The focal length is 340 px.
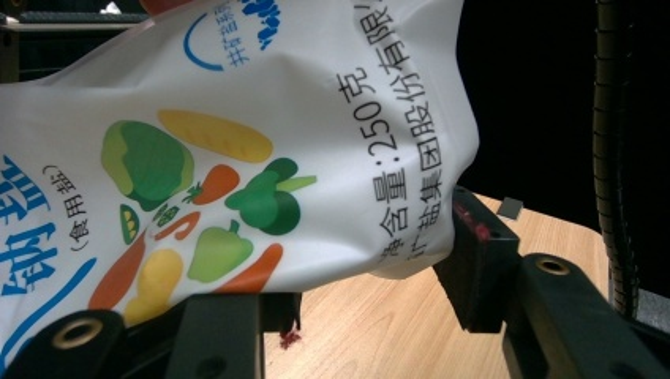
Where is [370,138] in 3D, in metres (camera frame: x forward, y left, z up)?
(0.067, -0.007, 0.010)

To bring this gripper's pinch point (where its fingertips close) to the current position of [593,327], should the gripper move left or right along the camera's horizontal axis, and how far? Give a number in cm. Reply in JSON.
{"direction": "right", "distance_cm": 3.2}

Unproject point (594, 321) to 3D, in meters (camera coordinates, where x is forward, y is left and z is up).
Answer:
(0.056, -0.043, -0.022)

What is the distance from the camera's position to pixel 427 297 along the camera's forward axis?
0.27 m

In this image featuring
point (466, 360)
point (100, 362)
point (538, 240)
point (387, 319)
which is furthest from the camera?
point (538, 240)

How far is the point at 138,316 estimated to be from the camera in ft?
0.21

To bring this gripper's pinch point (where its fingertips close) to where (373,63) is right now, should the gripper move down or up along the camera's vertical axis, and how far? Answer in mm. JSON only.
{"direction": "up", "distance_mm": 32}

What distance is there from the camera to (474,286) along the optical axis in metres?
0.07

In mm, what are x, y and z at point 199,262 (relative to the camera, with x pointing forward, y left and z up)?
(64, 26, -14)

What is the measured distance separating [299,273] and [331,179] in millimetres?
19

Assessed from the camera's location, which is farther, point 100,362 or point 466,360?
point 466,360

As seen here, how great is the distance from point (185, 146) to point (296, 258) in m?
0.03

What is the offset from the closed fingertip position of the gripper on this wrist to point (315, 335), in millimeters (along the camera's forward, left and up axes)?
(118, 23, -91)

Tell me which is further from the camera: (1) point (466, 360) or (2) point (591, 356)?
(1) point (466, 360)

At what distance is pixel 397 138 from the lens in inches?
2.63

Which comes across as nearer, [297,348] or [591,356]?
[591,356]

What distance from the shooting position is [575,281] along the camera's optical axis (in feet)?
0.21

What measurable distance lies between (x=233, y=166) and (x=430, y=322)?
0.22 m

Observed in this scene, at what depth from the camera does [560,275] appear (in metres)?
0.07

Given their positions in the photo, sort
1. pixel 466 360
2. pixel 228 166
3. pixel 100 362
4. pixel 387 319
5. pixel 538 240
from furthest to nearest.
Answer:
pixel 538 240
pixel 387 319
pixel 466 360
pixel 228 166
pixel 100 362

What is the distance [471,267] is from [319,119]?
45 millimetres

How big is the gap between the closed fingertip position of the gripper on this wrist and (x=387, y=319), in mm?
159

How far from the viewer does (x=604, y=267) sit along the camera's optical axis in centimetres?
30.0

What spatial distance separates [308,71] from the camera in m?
0.07

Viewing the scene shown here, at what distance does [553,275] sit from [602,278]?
29.5cm

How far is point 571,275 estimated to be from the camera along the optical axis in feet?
0.22
